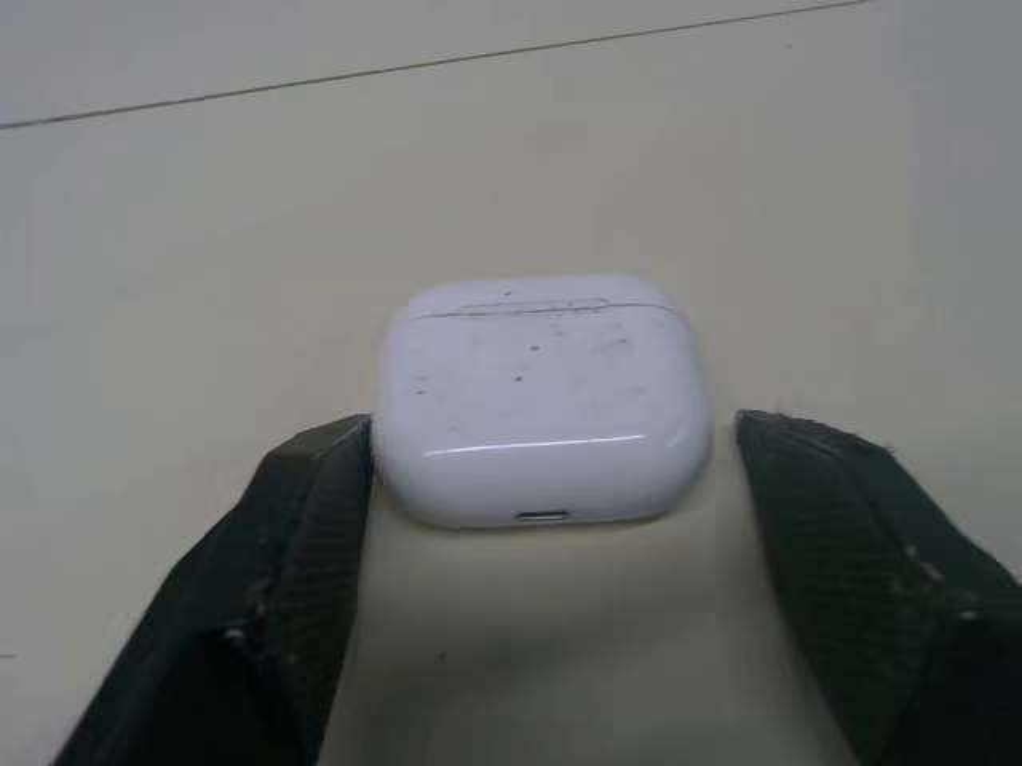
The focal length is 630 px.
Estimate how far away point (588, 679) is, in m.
0.085
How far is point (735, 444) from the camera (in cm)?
10.7
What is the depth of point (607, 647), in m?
0.087
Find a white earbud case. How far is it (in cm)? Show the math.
Location: (543, 418)
Edge pixels: (374, 409), (706, 393)
Span in the image = sqrt((706 - 374)^2 + (409 - 393)^2) = 332 px
Physical span: about 5.0 cm
Depth = focal length * physical span / span in the image = 630 * 5.0 / 332 = 9.5 cm
